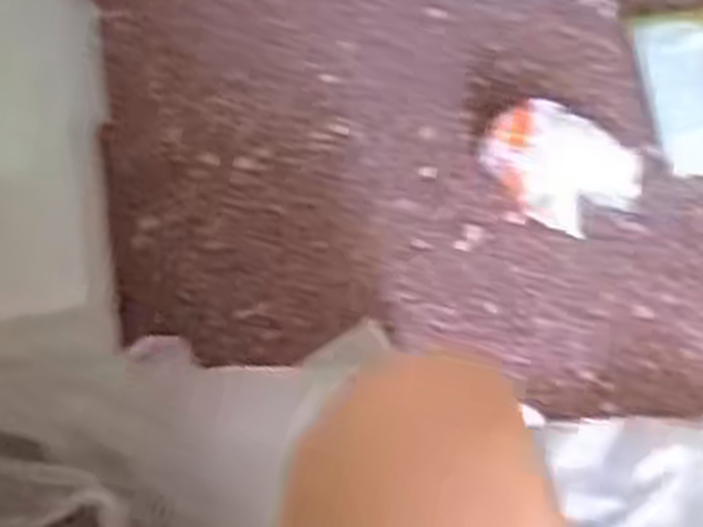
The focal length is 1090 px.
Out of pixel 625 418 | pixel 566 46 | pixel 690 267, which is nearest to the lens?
pixel 625 418

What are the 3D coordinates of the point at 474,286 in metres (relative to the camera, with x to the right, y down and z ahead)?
(0.112, 0.021, 0.998)

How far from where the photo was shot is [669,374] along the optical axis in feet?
3.142

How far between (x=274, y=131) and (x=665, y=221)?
0.387 meters

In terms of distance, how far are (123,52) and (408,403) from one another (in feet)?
2.656

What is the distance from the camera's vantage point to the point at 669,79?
1098mm

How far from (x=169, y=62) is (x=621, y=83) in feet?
1.496

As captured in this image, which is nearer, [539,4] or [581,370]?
[581,370]

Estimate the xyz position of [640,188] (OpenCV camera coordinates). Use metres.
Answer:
(0.275, -0.071, 1.032)

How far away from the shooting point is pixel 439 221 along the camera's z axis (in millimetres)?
1026

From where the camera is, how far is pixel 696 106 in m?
1.088

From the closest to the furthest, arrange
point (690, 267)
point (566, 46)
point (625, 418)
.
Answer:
1. point (625, 418)
2. point (690, 267)
3. point (566, 46)

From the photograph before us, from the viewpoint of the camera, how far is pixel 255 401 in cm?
64.4

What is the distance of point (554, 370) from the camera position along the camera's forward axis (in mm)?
954

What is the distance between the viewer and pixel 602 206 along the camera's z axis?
40.39 inches

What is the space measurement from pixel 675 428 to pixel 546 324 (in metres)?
0.146

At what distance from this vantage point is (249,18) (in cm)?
113.4

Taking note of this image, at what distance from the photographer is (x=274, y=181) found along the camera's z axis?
103.2cm

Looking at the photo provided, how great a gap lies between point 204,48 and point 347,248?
271mm

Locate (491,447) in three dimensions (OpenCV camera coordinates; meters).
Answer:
(0.045, 0.059, 0.353)

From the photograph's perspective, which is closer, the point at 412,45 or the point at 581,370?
the point at 581,370

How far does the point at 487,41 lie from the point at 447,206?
0.685 feet
